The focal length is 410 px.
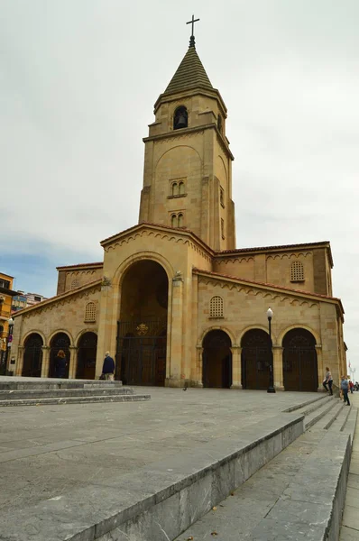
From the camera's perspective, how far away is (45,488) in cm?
290

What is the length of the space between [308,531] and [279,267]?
2866 centimetres

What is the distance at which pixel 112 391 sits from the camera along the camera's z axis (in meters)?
12.9

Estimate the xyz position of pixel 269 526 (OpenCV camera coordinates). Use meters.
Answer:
(0.68, 1.93, 3.10)

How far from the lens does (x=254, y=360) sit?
2719 centimetres

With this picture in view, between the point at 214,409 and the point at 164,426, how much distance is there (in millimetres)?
3554

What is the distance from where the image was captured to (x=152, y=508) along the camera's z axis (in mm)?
2676

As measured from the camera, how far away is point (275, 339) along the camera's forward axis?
24.3m

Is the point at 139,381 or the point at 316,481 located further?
the point at 139,381

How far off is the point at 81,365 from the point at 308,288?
1755 cm

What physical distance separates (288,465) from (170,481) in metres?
3.06

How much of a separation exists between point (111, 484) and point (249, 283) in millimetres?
23059

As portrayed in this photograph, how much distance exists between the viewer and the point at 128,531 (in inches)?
94.7

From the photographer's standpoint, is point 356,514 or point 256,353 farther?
point 256,353

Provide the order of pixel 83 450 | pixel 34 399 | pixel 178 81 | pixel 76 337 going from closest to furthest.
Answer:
pixel 83 450 → pixel 34 399 → pixel 76 337 → pixel 178 81

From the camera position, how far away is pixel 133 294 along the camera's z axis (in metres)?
31.1

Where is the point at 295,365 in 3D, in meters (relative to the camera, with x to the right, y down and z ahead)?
(7.54, 6.19, 26.81)

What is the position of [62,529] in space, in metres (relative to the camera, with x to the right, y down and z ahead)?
(-0.58, 1.29, 2.05)

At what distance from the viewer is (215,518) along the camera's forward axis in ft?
11.0

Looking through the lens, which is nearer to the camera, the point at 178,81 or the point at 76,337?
the point at 76,337

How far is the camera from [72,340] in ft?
98.1

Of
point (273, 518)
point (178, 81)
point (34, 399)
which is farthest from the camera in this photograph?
point (178, 81)

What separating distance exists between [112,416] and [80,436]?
2.69 meters
